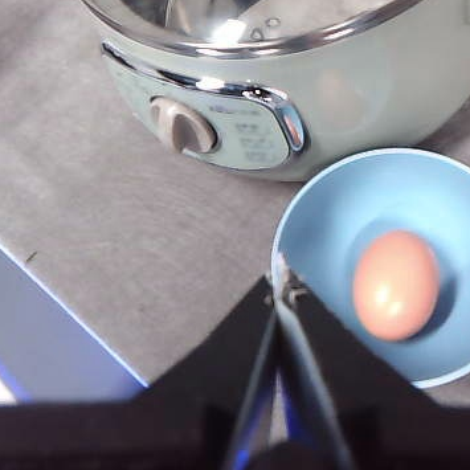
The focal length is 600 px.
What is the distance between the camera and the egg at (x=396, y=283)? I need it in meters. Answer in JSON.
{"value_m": 0.30}
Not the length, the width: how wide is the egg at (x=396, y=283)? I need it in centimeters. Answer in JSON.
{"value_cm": 4}
